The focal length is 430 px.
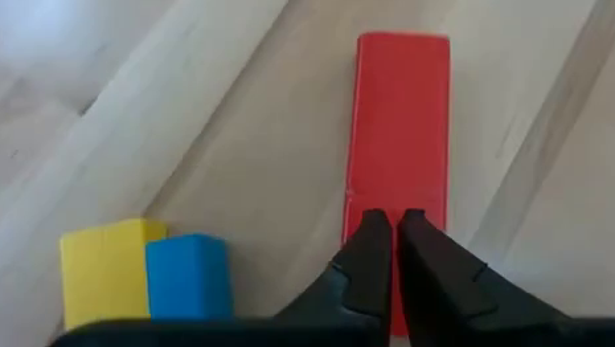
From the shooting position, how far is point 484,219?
130 millimetres

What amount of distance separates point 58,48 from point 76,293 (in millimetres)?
90

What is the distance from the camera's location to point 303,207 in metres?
0.14

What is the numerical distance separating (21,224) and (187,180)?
0.05 metres

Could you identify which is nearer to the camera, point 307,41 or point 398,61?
point 398,61

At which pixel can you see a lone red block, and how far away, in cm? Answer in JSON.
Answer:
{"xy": [397, 150], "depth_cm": 12.0}

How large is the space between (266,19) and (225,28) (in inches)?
0.59

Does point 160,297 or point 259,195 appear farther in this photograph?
point 259,195

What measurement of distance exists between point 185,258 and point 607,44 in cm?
15.3

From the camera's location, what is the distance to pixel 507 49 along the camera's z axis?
0.14m

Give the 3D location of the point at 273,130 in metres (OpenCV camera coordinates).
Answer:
(-0.011, -0.014, 0.145)

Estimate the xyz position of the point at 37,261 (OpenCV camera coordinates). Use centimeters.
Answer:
(-8.4, 2.7, 14.5)

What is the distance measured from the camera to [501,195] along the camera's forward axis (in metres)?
0.13

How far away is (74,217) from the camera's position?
0.481ft

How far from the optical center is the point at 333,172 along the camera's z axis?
0.457ft

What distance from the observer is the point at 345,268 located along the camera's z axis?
0.07 metres

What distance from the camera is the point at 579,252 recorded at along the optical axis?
0.12 metres
